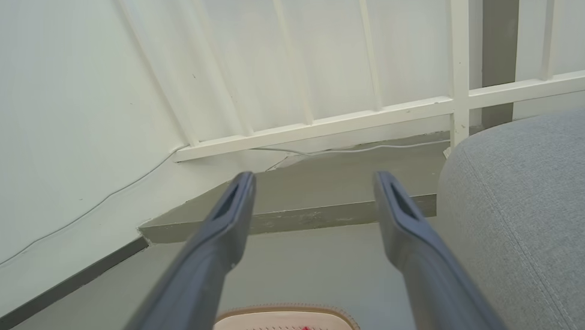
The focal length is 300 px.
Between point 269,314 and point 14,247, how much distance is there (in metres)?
0.786

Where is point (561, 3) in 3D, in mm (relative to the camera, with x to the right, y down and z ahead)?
(614, -367, 611)

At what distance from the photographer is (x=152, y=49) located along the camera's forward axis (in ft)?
2.731

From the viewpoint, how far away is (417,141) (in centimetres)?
94.3

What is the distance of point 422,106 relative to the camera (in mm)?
747

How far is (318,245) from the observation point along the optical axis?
777 mm

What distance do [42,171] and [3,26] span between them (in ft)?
1.195

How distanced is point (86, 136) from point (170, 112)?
233mm

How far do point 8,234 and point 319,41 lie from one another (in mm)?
1008

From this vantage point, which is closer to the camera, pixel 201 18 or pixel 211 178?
pixel 201 18

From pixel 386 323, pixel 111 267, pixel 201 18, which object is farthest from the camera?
pixel 111 267

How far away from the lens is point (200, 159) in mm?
1024

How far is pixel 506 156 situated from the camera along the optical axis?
35.6 cm

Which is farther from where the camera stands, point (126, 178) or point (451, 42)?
point (126, 178)

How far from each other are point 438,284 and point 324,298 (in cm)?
63.4

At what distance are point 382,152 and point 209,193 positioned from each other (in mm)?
615

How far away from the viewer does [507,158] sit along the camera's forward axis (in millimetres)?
352

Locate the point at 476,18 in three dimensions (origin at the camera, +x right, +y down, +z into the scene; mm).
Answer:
(551, -440, 836)

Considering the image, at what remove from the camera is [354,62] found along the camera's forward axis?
2.809ft

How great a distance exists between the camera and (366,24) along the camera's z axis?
67.8cm

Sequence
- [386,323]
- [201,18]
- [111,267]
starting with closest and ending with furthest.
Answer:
[386,323], [201,18], [111,267]

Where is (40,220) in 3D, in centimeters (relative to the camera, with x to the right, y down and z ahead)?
(-70.2, 15.4, 82.6)

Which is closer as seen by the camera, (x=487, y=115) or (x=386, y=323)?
(x=386, y=323)
